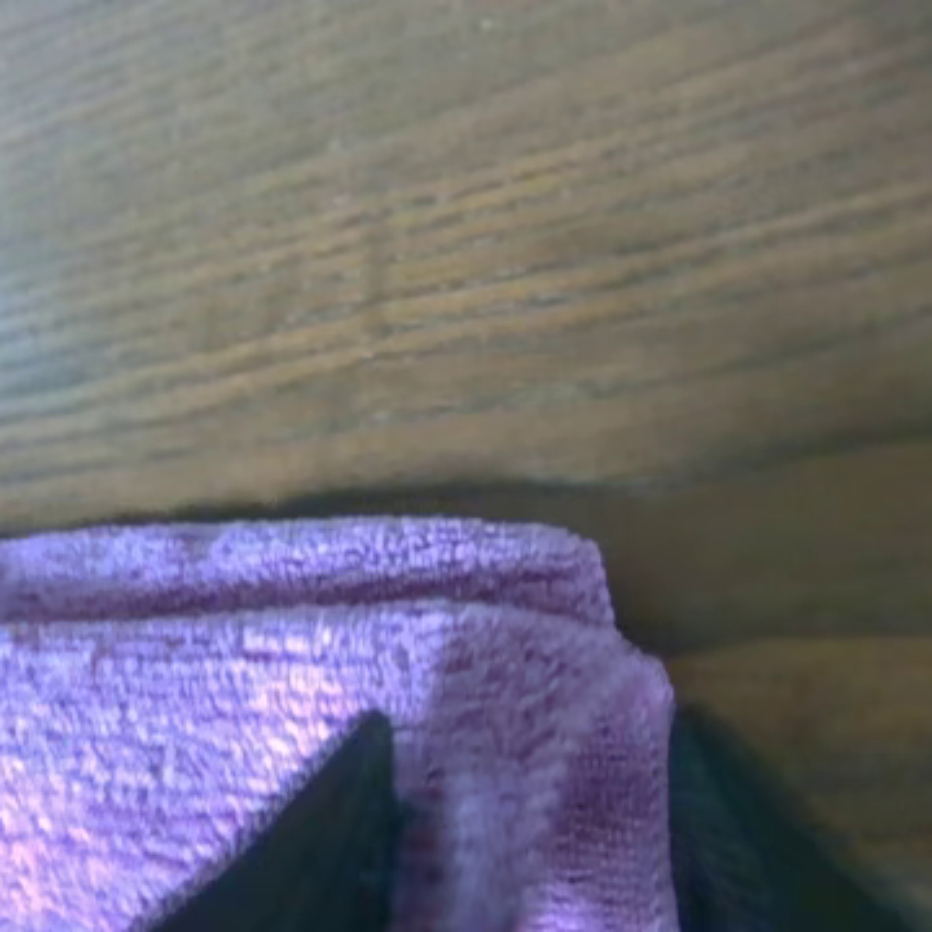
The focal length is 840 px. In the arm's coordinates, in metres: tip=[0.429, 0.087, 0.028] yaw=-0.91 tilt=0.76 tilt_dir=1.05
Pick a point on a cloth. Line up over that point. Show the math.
Cloth: pixel (16, 723)
Going straight down, the gripper lands at: (596, 751)
Gap right in the image ≈ -0.094 m
Gap up in the image ≈ 0.002 m
Image right, in the arm's axes = (cos(yaw), sin(yaw)) = (cos(-0.91), sin(-0.91)) = (0.614, -0.790)
Image up, in the arm's axes = (-sin(yaw), cos(yaw)) = (0.790, 0.614)
Move = gap right · image right + gap up · image up = -0.094 · (0.614, -0.790) + 0.002 · (0.790, 0.614) = (-0.056, 0.075) m
New position = tip + move = (0.429, 0.087) + (-0.056, 0.075) = (0.373, 0.162) m
Length of the move = √((-0.056)² + 0.075²) = 0.094 m
Lined up before moving (within 0.02 m)? 0.094 ≥ 0.02, so no
